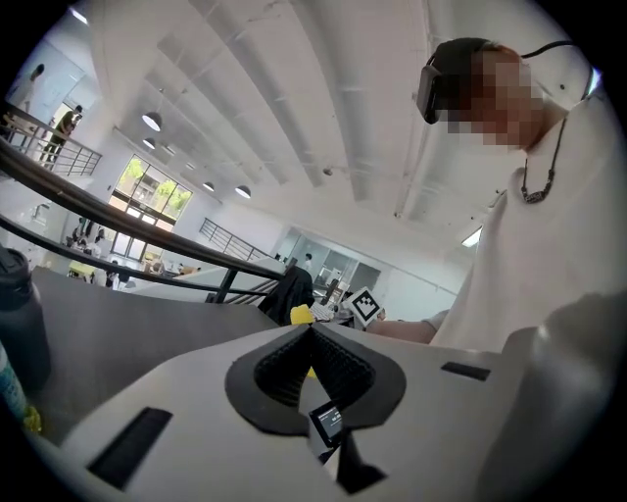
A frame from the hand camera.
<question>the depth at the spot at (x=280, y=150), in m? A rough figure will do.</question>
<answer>roughly 3.5 m</answer>
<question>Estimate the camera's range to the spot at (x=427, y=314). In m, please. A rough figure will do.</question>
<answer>roughly 2.7 m</answer>
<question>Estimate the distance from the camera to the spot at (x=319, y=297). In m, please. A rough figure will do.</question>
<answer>roughly 3.4 m</answer>
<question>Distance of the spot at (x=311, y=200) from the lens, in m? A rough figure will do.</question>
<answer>roughly 4.5 m</answer>
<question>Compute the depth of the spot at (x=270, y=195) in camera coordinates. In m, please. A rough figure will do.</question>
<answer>roughly 5.1 m</answer>
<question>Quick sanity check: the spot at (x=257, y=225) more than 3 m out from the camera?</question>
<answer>yes</answer>
